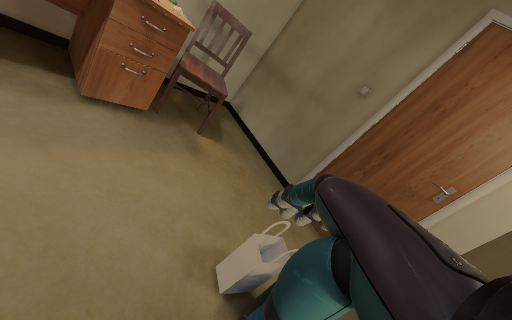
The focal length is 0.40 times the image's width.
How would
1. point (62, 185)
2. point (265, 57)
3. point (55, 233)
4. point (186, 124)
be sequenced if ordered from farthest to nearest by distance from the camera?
1. point (265, 57)
2. point (186, 124)
3. point (62, 185)
4. point (55, 233)

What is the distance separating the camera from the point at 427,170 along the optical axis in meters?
1.629

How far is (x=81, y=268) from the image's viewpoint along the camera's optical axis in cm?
78.0

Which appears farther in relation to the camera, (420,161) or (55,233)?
(420,161)

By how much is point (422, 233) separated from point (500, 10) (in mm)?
2325

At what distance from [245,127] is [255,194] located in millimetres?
1086

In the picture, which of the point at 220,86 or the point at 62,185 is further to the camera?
the point at 220,86

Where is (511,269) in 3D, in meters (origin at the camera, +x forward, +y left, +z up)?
(0.522, -0.618, -0.265)

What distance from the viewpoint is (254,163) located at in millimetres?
2284

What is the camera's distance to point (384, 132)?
180.9cm

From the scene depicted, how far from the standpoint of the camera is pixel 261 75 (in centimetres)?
260.1

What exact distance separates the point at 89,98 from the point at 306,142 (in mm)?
1804

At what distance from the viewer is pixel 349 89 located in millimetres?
1992

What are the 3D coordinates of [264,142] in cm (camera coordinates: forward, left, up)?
(252.3, -9.9, 20.4)

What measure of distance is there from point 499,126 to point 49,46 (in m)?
3.081

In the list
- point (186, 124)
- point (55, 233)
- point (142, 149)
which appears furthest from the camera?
point (186, 124)

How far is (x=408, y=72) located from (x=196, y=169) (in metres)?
1.837

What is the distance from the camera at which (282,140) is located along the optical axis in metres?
2.382

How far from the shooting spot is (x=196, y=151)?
68.98 inches

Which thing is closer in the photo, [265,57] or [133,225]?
[133,225]

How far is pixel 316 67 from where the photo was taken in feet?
7.197

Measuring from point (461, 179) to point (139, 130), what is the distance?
2.270m

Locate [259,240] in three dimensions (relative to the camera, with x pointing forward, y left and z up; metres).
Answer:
(1.072, -0.017, -0.400)
